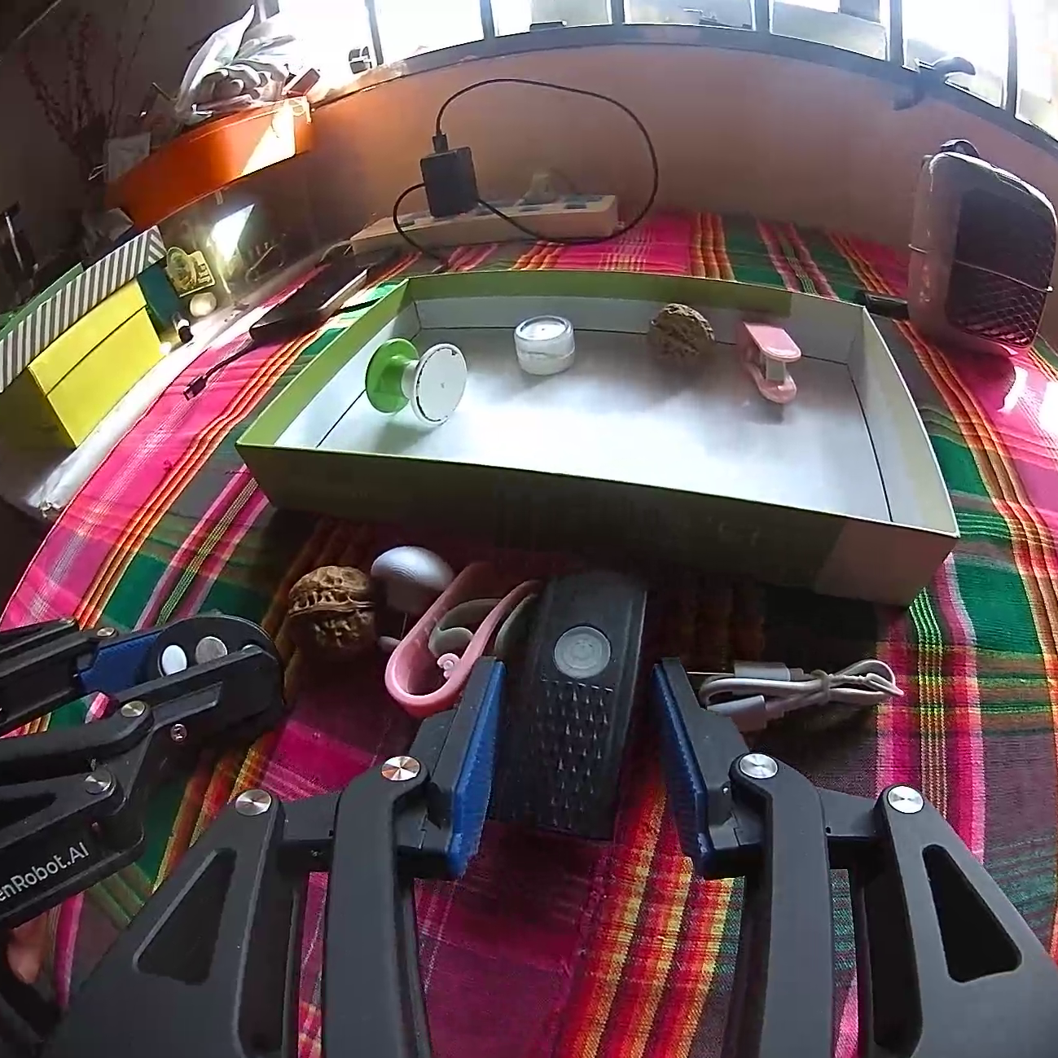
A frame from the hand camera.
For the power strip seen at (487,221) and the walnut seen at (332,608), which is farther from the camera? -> the power strip
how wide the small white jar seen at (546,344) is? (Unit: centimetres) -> 2.7 centimetres
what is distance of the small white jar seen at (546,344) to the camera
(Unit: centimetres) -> 20.9 centimetres
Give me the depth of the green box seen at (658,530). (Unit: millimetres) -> 134 millimetres
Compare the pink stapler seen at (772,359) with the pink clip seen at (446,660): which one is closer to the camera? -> the pink clip
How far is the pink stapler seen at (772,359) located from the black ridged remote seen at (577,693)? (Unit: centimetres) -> 15.6 centimetres
